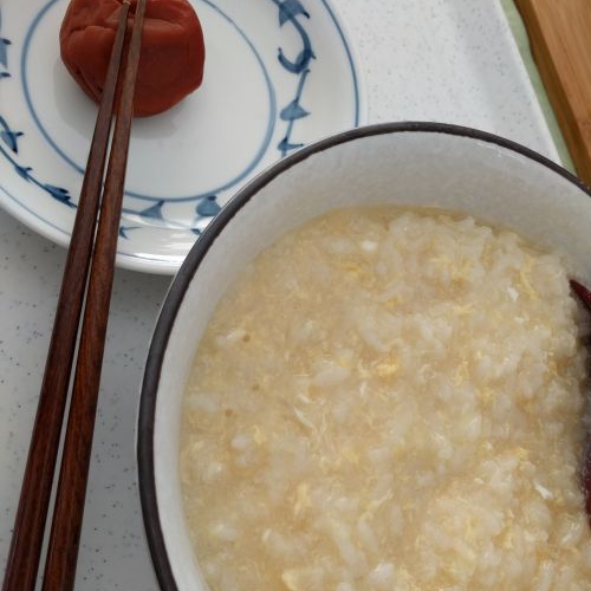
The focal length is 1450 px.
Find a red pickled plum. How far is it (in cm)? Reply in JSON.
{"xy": [157, 45], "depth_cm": 35.1}
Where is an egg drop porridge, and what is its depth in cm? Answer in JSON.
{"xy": [402, 473], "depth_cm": 32.3}
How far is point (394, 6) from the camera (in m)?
0.42
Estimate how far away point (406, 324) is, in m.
0.33
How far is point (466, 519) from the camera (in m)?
0.32
